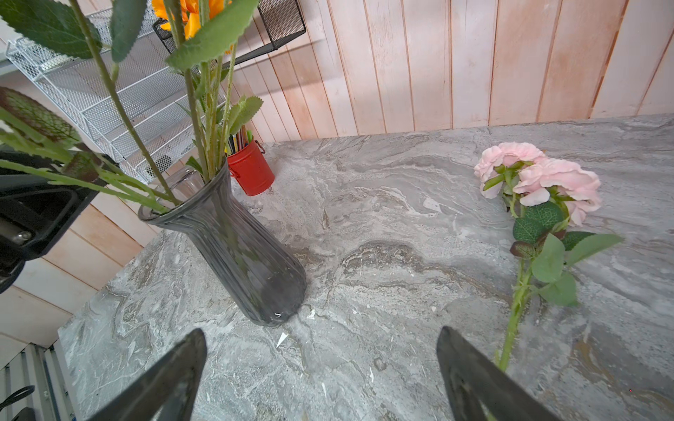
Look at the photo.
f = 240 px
So how far is the spot at (517, 276) from the spot at (320, 376)?
A: 50.5 cm B: 24.7 cm
Answer: B
What's the z-distance of the spot at (320, 376) from the camera?
A: 126.4 cm B: 27.2 cm C: 58.6 cm D: 12.6 cm
Answer: B
The spot at (306, 80) or the spot at (209, 56), which one's closer?
A: the spot at (209, 56) B: the spot at (306, 80)
Answer: A
is the spot at (124, 298) nearer to camera compared to the spot at (530, 294)
A: No B: Yes
Answer: A
Which one is more in the foreground, the spot at (517, 276) or the spot at (351, 128)?
A: the spot at (517, 276) B: the spot at (351, 128)
Answer: A
